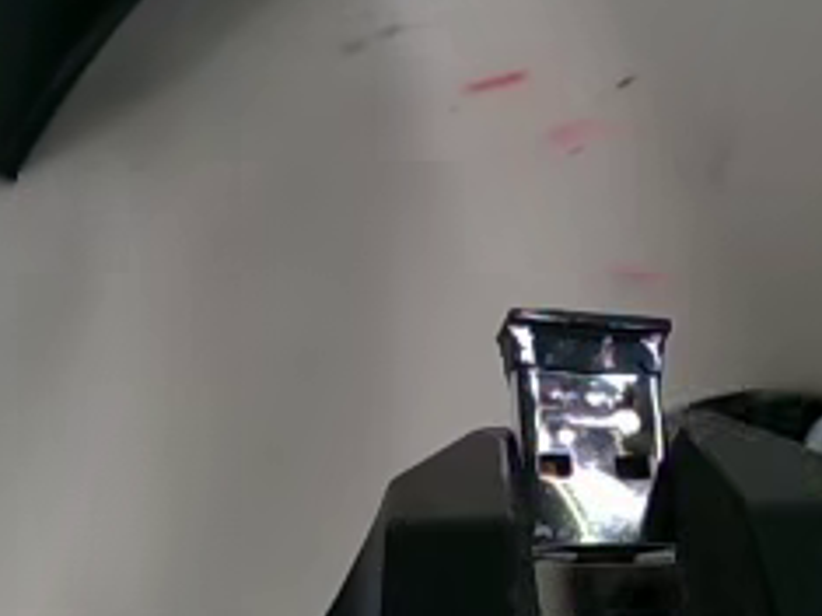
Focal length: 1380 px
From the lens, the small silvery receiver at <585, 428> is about 0.102 meters away.
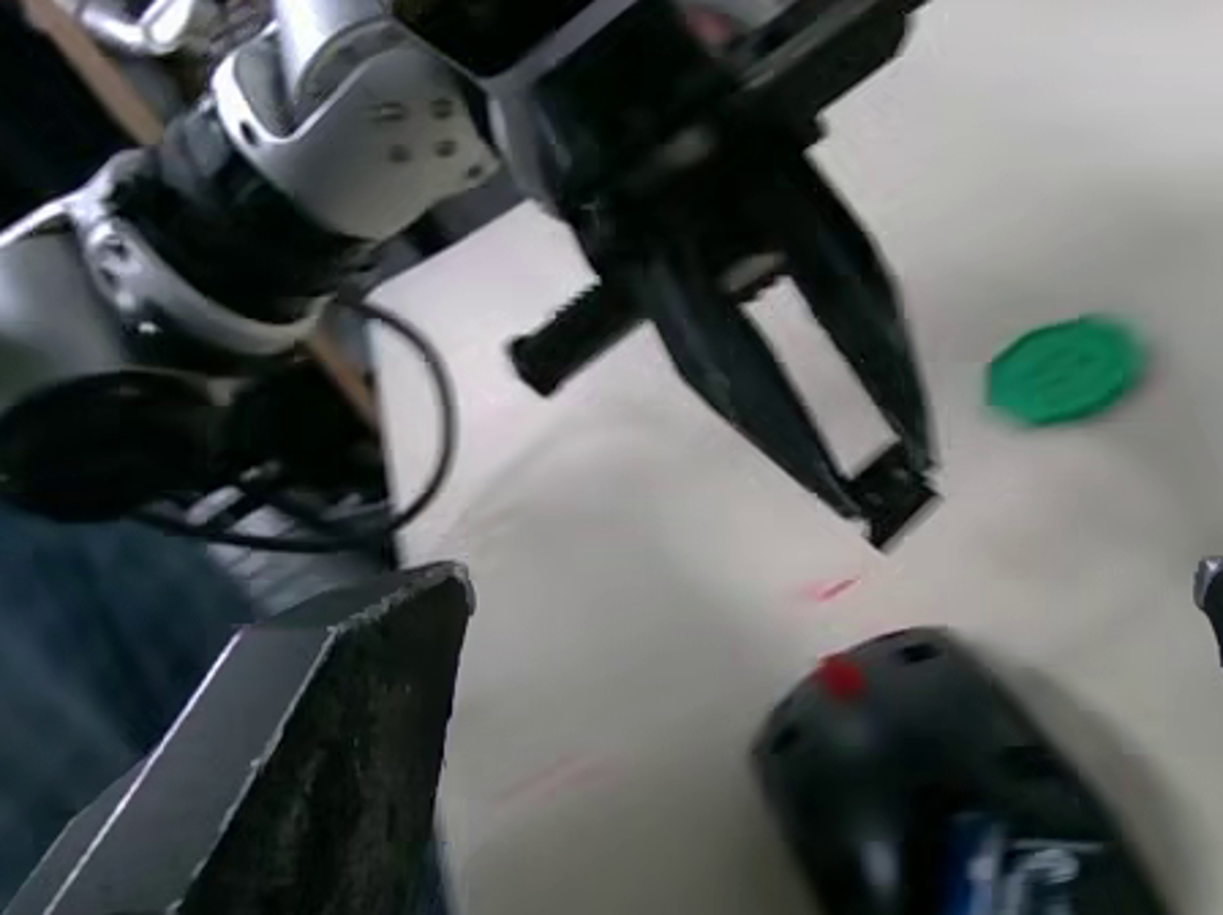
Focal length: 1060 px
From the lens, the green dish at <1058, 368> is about 0.317 meters away.
